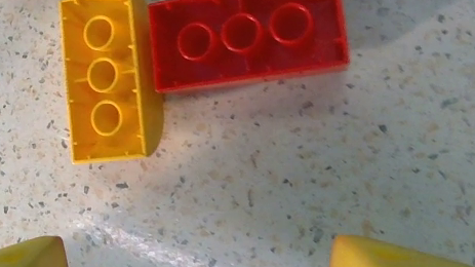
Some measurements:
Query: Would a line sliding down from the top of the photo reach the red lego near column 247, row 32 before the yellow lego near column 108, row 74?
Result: yes
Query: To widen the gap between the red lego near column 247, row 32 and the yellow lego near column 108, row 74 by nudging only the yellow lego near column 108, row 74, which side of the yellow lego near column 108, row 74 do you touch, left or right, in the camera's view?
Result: right
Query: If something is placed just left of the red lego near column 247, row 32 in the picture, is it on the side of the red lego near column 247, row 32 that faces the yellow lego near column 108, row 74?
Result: yes
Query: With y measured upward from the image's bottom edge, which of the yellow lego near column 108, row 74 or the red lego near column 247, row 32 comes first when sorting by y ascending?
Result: the yellow lego
